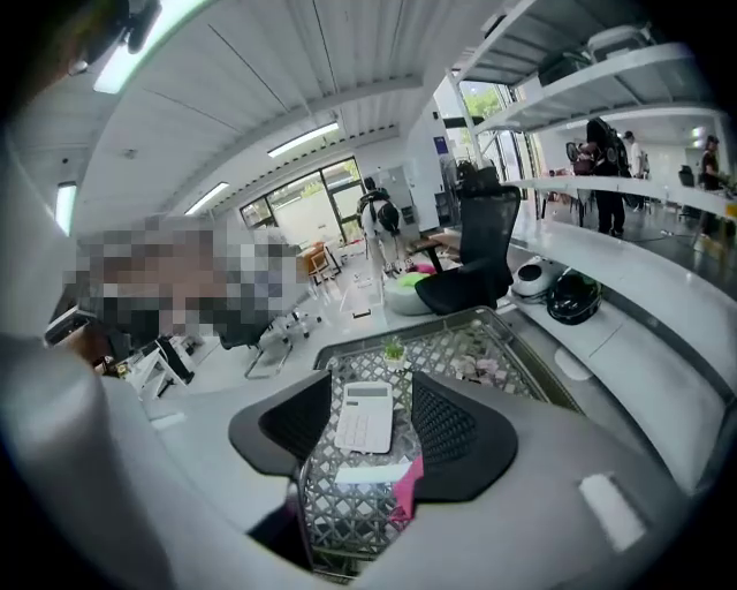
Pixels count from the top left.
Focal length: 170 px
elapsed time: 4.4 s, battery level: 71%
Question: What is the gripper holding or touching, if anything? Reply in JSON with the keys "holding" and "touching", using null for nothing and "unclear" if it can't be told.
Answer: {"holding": null, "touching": "unclear"}

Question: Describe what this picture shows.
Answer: A wide fisheye view from a gripper with two dark jaws over a patterned basket or tray holding a white calculator and a small plant, in a bright room with chairs, shelves and people in the background.

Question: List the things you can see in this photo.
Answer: A white calculator, a small potted plant, a patterned basket or tray, a black office chair, a black helmet, shelves, ceiling lights and several people.

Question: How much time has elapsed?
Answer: 4.4 s

Question: How far off is the calculator at (365, 418) from whoever took this picture?
Answer: 0.3 meters.

